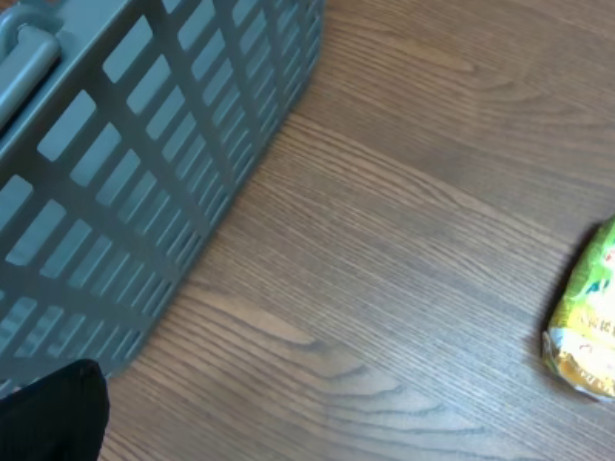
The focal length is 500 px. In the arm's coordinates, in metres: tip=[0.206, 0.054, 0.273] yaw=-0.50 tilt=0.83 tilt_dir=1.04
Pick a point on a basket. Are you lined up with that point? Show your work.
Basket: pixel (47, 201)
Going straight down, the gripper lands at: (345, 404)
Error right in the image ~ -0.110 m
Error up in the image ~ 0.064 m
Image right, in the arm's axes = (cos(yaw), sin(yaw)) = (cos(-0.50), sin(-0.50)) = (0.878, -0.479)
Image up, in the arm's axes = (-sin(yaw), cos(yaw)) = (0.479, 0.878)
Move = error right * image right + error up * image up = -0.110 * (0.878, -0.479) + 0.064 * (0.479, 0.878) = (-0.066, 0.109) m
Target = tip + move = (0.206, 0.054) + (-0.066, 0.109) = (0.140, 0.163) m
Length of the move = sqrt((-0.066)**2 + 0.109**2) = 0.127 m
Lined up (within 0.02 m)? 0.127 >= 0.02, so no
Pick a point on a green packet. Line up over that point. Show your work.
Green packet: pixel (612, 316)
Going straight down, the gripper lands at: (345, 404)
Error right in the image ~ 0.184 m
Error up in the image ~ 0.057 m
Image right, in the arm's axes = (cos(yaw), sin(yaw)) = (cos(-0.50), sin(-0.50)) = (0.878, -0.479)
Image up, in the arm's axes = (-sin(yaw), cos(yaw)) = (0.479, 0.878)
Move = error right * image right + error up * image up = 0.184 * (0.878, -0.479) + 0.057 * (0.479, 0.878) = (0.189, -0.038) m
Target = tip + move = (0.206, 0.054) + (0.189, -0.038) = (0.395, 0.016) m
Length of the move = sqrt(0.189**2 + (-0.038)**2) = 0.193 m
Lined up before moving (within 0.02 m)? 0.193 >= 0.02, so no
